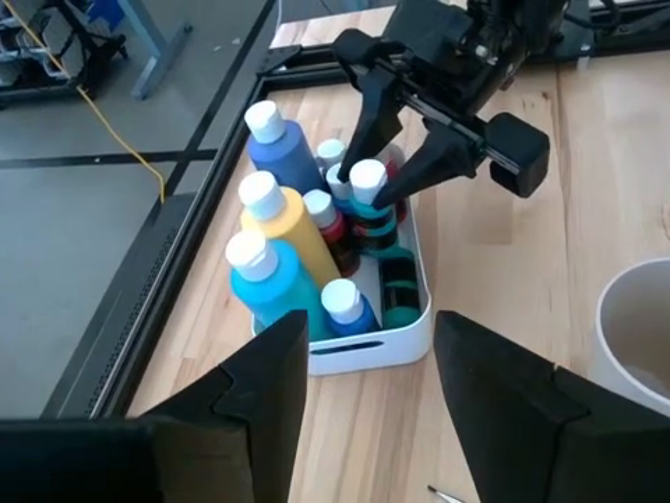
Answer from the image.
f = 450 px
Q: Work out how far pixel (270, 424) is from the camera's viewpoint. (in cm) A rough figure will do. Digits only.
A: 7
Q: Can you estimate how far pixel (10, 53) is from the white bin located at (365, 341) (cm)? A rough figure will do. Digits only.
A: 305
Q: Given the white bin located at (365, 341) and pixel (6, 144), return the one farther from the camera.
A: pixel (6, 144)
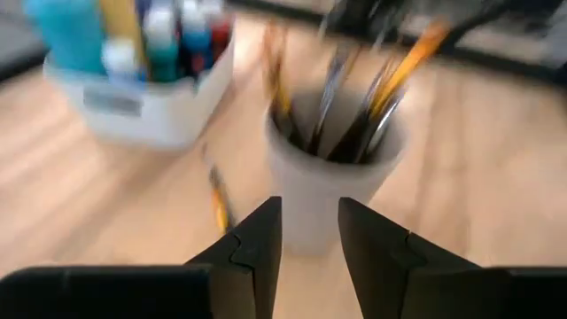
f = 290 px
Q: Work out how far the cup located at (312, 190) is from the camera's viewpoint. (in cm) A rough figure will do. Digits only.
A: 17
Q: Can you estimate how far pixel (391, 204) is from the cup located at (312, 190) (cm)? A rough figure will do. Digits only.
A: 15
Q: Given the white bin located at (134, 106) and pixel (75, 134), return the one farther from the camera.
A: pixel (75, 134)
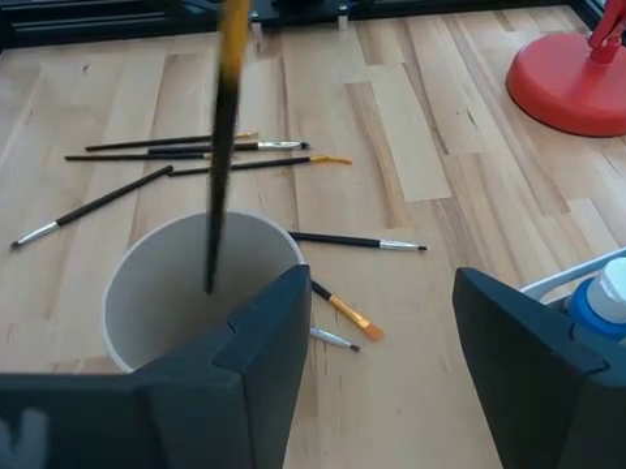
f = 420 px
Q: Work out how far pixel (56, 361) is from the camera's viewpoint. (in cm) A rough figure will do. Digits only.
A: 30
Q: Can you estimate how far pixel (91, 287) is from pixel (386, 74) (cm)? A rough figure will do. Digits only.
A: 36
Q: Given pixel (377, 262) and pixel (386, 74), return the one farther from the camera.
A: pixel (386, 74)
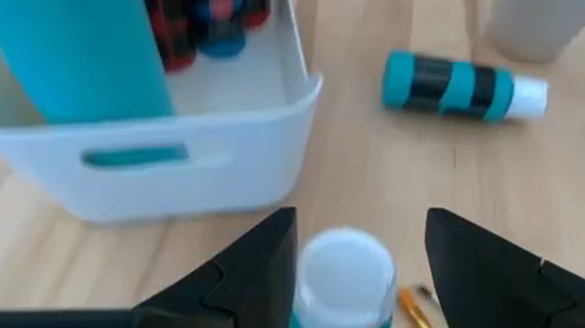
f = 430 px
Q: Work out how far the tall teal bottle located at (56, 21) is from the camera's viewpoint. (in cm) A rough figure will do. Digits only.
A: 13
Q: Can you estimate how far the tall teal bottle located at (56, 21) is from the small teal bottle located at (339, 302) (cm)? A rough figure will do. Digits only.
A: 12
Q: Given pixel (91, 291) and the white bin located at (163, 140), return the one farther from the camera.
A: pixel (91, 291)
